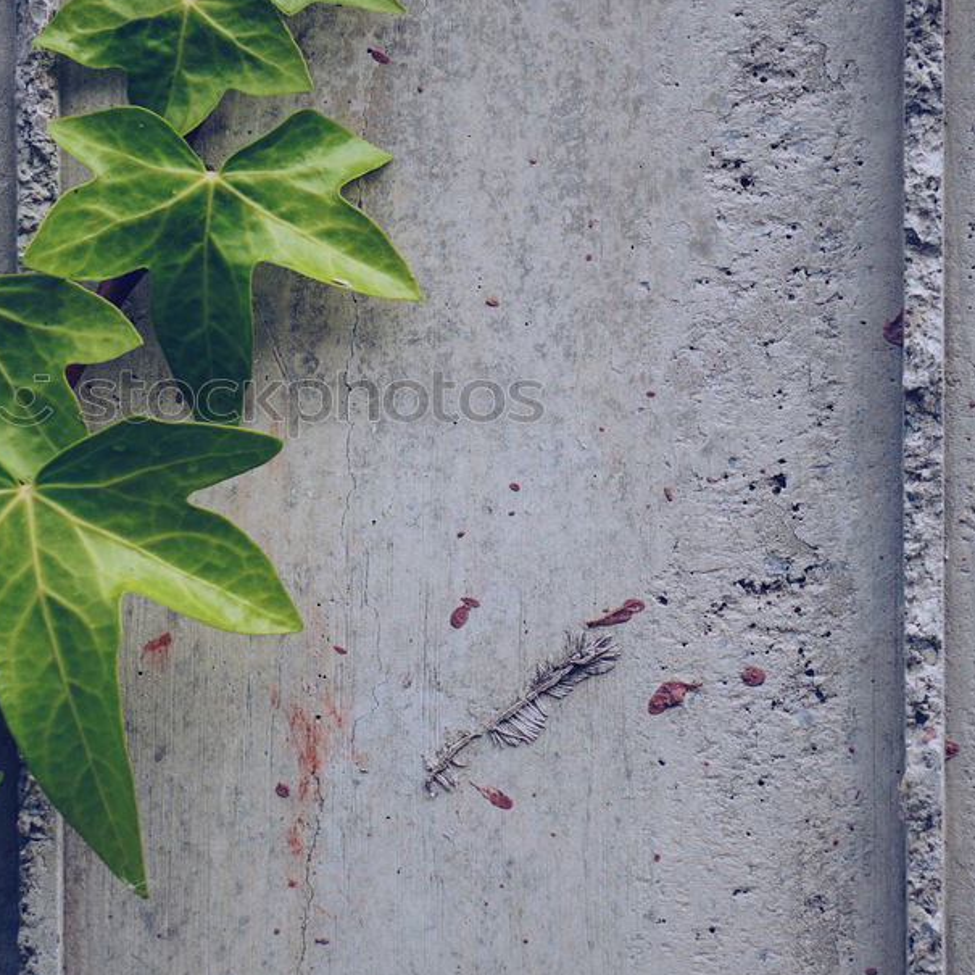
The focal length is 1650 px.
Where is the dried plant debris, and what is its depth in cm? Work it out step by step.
Pixel: (524, 708)
Opposite edges: (424, 784), (613, 640)
Apparent span = √((613 − 424)² + (784 − 640)²) = 238 px
Actual span ≈ 3.0 cm
Depth = focal length × actual span ÷ apparent span = 1650 × 3.0 ÷ 238 = 20.8 cm
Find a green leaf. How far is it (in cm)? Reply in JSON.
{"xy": [28, 582], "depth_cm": 18.0}
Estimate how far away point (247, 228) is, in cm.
19.9
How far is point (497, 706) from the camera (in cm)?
21.3
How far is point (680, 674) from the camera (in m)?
0.212
